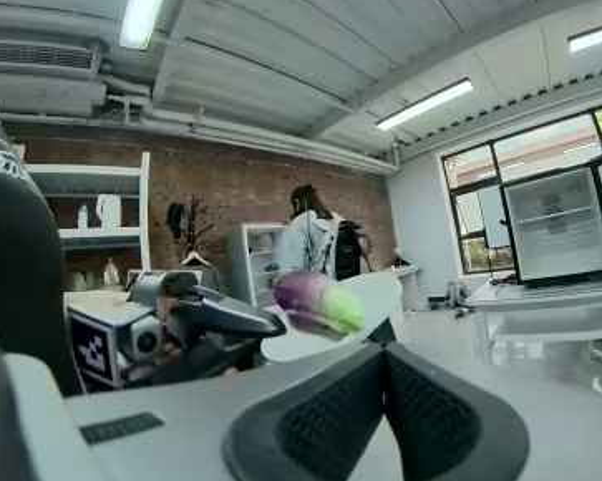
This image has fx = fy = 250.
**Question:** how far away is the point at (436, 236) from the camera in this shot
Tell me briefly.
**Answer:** The point at (436, 236) lies at roughly 3.7 meters from the camera.

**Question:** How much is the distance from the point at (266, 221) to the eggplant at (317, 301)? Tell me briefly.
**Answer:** The distance of the point at (266, 221) from the eggplant at (317, 301) is about 2.9 meters.

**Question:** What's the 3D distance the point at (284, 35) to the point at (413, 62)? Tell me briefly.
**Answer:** The distance separating the point at (284, 35) and the point at (413, 62) is roughly 1.3 meters.

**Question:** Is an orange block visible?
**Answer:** No

